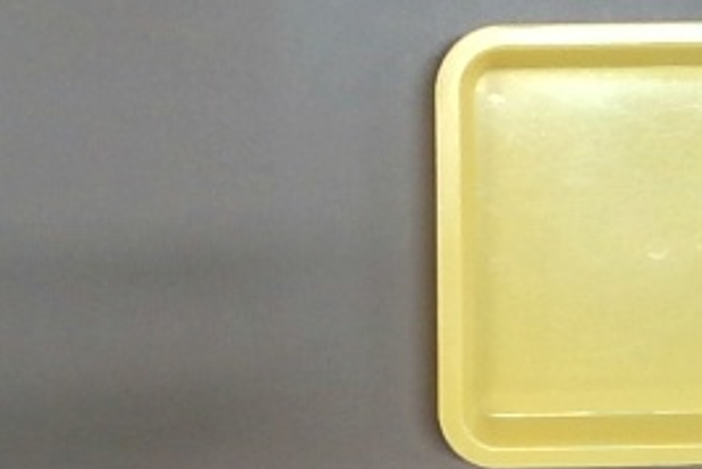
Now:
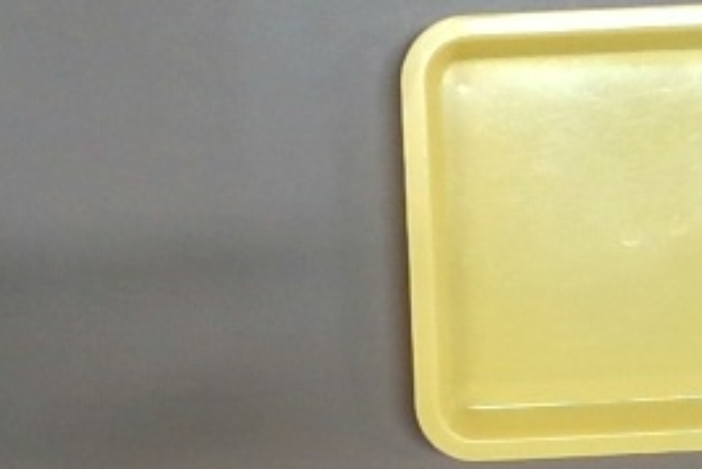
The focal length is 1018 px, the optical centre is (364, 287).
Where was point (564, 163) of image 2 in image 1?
[593, 175]
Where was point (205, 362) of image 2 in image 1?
[229, 363]
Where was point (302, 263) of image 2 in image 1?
[329, 266]
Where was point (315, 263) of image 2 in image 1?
[342, 267]
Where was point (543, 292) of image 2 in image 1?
[568, 302]
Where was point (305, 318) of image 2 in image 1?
[330, 321]
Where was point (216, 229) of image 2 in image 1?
[244, 230]
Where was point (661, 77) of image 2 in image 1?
[692, 92]
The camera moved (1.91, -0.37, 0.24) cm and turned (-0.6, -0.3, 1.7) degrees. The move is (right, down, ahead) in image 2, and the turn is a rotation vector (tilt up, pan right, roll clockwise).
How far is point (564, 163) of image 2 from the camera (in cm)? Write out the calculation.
In image 1: (593, 175)
Lens distortion: small
With the camera's turn undone = (593, 175) rotated by (0.6, 0.3, -1.7) degrees = (595, 157)
Disparity in x = 595 - 564 = 31 px
Pixels from centre = 595 - 364 = 231 px
Depth = (focal length × move right - pixels from centre × move ahead) / disparity = (1018 × 1.91 - 231 × 0.24) / 31 = (1944.38 - 55.44) / 31 = 1888.94 / 31 = 60.9 cm
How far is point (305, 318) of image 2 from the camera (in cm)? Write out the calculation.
In image 1: (330, 321)
Lens distortion: small
With the camera's turn undone = (330, 321) rotated by (0.6, 0.3, -1.7) degrees = (336, 311)
Disparity in x = 336 - 305 = 31 px
Pixels from centre = 336 - 364 = -28 px
Depth = (focal length × move right - pixels from centre × move ahead) / disparity = (1018 × 1.91 - (-28) × 0.24) / 31 = (1944.38 - (-6.72)) / 31 = 1951.1 / 31 = 62.9 cm
